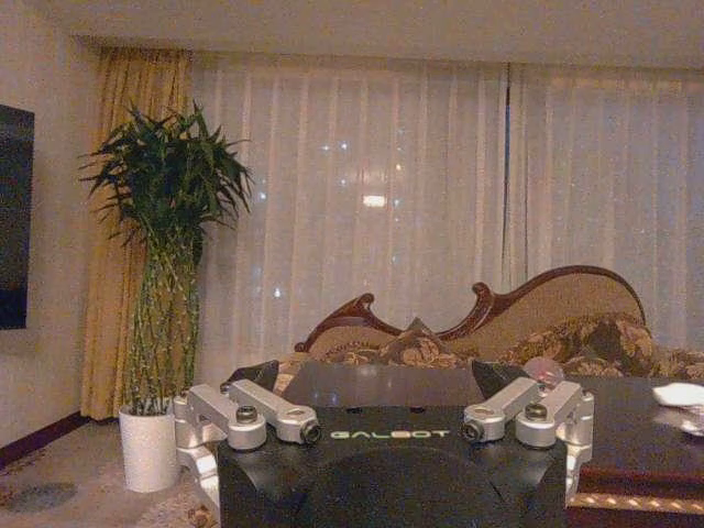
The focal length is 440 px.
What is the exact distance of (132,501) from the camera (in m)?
1.881

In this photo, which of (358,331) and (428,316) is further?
(428,316)

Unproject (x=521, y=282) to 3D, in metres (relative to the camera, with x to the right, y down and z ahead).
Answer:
(1.081, 0.077, 2.784)

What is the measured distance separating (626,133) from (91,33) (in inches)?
131.51

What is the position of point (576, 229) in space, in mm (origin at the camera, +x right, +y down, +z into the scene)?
(1445, -264, 2795)

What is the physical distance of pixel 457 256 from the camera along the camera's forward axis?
277.5 cm

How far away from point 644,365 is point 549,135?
63.76 inches

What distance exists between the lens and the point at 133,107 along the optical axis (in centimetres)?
198.4

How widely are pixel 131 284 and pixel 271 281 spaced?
852 millimetres

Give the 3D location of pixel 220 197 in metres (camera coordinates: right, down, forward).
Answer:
(-0.792, -0.432, 2.579)

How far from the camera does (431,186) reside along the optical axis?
9.123ft

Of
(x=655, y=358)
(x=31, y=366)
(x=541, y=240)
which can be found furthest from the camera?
(x=541, y=240)

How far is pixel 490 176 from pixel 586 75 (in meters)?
0.950

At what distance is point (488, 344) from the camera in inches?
82.21

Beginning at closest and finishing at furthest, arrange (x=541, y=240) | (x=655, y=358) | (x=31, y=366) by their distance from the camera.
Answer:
(x=655, y=358) → (x=31, y=366) → (x=541, y=240)

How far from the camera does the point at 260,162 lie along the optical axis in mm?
2811

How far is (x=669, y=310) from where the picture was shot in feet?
9.050

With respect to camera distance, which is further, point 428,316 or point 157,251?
point 428,316

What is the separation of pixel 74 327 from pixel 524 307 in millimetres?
2578

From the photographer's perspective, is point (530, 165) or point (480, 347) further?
point (530, 165)

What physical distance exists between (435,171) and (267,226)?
1.131 metres

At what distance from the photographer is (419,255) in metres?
2.778

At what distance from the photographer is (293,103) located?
2812 millimetres
